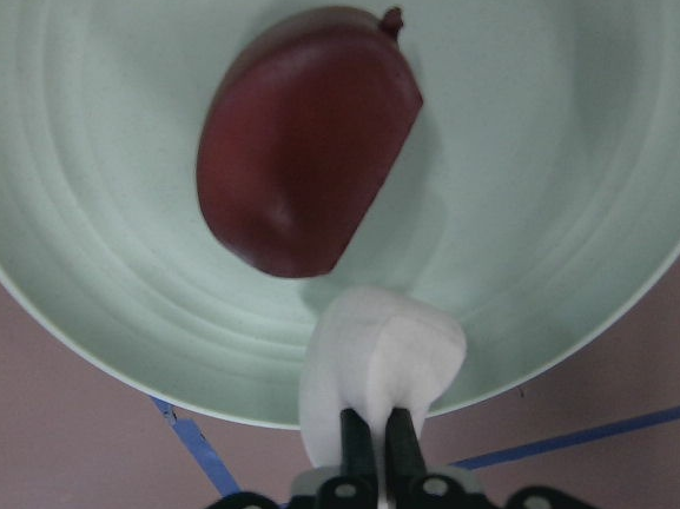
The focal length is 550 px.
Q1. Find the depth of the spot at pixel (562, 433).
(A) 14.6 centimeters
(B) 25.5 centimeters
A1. B

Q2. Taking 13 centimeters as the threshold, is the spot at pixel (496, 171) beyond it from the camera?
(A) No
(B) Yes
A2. B

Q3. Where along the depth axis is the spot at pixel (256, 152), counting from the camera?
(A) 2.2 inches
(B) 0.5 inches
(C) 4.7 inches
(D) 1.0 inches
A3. C

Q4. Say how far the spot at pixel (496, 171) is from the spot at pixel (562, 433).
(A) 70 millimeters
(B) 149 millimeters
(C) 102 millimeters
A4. B

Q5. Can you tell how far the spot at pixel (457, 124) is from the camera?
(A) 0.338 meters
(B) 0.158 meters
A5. B

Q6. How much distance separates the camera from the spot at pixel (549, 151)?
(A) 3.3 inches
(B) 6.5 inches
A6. B

